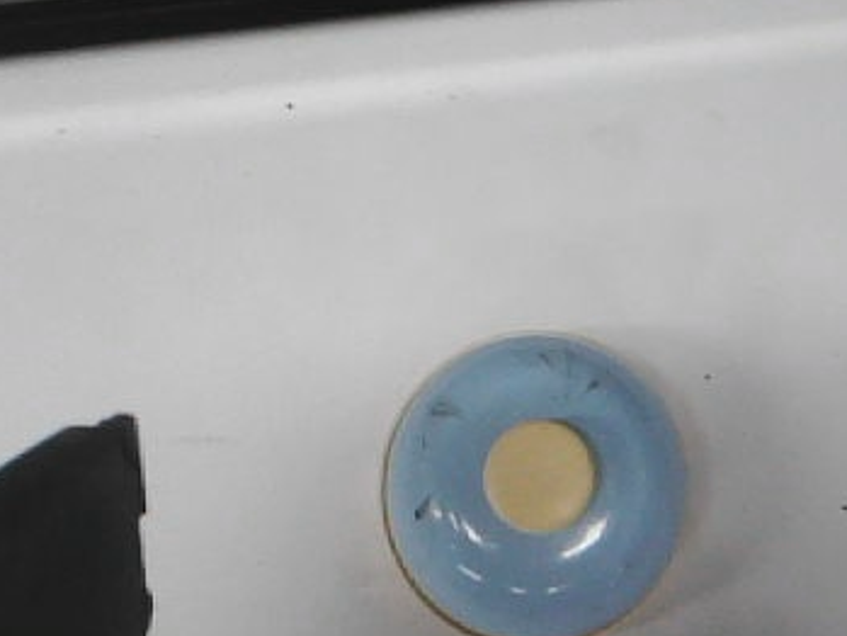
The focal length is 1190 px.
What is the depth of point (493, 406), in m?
0.223
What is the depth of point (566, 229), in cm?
27.1
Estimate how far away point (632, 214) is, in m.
0.272
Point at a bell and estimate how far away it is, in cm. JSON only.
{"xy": [532, 489], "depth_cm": 21.5}
